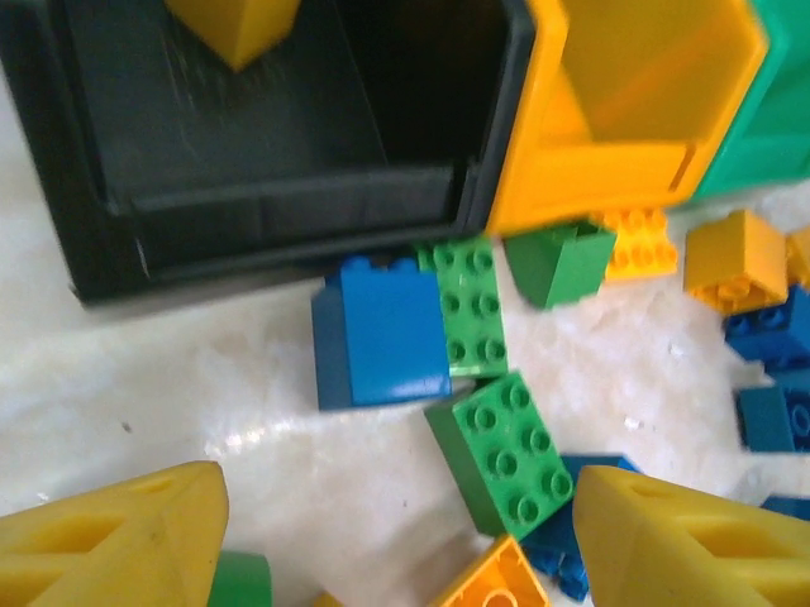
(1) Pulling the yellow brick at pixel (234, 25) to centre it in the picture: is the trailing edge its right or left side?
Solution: left
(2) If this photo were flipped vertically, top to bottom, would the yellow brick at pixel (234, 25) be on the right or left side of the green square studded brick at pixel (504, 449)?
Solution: left
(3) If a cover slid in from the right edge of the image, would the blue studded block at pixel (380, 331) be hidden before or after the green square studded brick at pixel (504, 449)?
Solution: after
